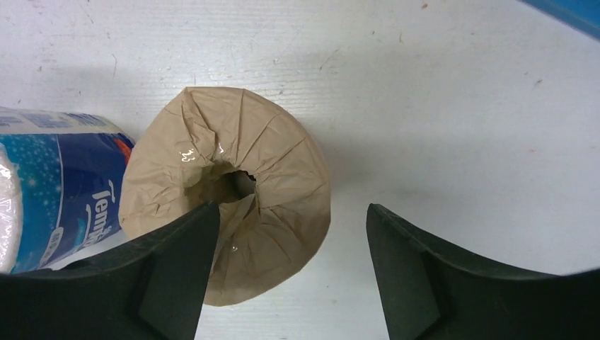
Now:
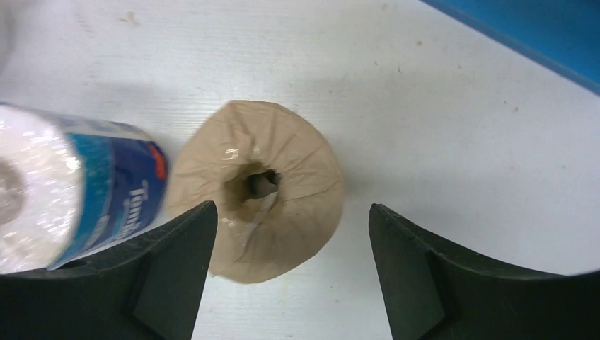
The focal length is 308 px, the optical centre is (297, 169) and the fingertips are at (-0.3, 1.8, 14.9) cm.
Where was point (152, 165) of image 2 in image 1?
[120, 162]
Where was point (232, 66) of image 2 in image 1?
[206, 42]
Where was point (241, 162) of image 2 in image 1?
[204, 164]
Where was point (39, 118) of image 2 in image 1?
out of view
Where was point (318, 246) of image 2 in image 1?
[303, 261]
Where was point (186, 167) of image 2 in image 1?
[138, 171]
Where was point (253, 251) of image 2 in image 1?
[225, 269]
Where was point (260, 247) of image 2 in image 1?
[234, 264]
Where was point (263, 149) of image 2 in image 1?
[229, 148]
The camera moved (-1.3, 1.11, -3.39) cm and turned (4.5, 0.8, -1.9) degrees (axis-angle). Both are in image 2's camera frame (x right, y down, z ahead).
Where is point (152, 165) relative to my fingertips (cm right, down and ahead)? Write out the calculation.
Same point in image 1: (120, 162)
Lens distortion: small
Corrected for the turn = (120, 162) rotated by (-4.5, -0.8, 1.9) degrees = (114, 180)
Disparity in x = 114 - 152 = -38 px
Pixels from centre = 114 - 297 = -183 px
Depth = (focal length * move right - pixels from centre * move ahead) / disparity = (308 * (-1.3) - (-183) * (-3.39)) / (-38) = (-400.4 - 620.37) / (-38) = -1020.77 / (-38) = 26.9 cm
Right of the camera = (x - centre x) * depth / focal length = (152 - 297) * 26.9 / 308 = -12.7 cm
Down from the camera = (y - centre y) * depth / focal length = (165 - 169) * 26.9 / 308 = -0.3 cm
Offset = (right, down, depth) - fingertips = (-12.7, -0.3, 26.9) - (-0.3, 1.8, 14.9) = (-12.4, -2.1, 12.0) cm
Between the fingers? no
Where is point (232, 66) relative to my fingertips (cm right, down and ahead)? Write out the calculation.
Same point in image 1: (206, 42)
Lens distortion: small
Corrected for the turn = (206, 42) rotated by (-4.5, -0.8, 1.9) degrees = (208, 66)
Disparity in x = 208 - 232 = -24 px
Pixels from centre = 208 - 297 = -89 px
Depth = (focal length * move right - pixels from centre * move ahead) / disparity = (308 * (-1.3) - (-89) * (-3.39)) / (-24) = (-400.4 - 301.71) / (-24) = -702.11 / (-24) = 29.3 cm
Right of the camera = (x - centre x) * depth / focal length = (232 - 297) * 29.3 / 308 = -6.2 cm
Down from the camera = (y - centre y) * depth / focal length = (66 - 169) * 29.3 / 308 = -9.8 cm
Offset = (right, down, depth) - fingertips = (-6.2, -9.8, 29.3) - (-0.3, 1.8, 14.9) = (-5.9, -11.6, 14.4) cm
Between the fingers? no
